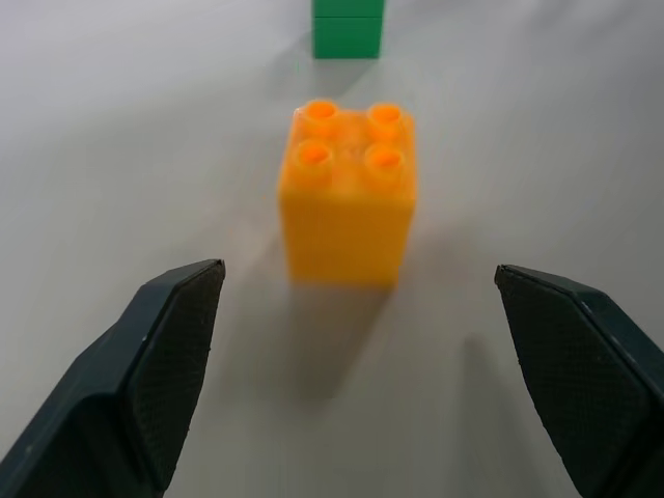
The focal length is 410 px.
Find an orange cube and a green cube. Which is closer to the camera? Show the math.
Orange cube: at (350, 191), depth ≈ 9.7 cm
Green cube: at (348, 29), depth ≈ 18.8 cm
Comparison: 9.7 < 18.8
Answer: orange cube
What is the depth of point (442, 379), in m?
0.103
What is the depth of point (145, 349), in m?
0.061
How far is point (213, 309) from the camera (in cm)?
9.2
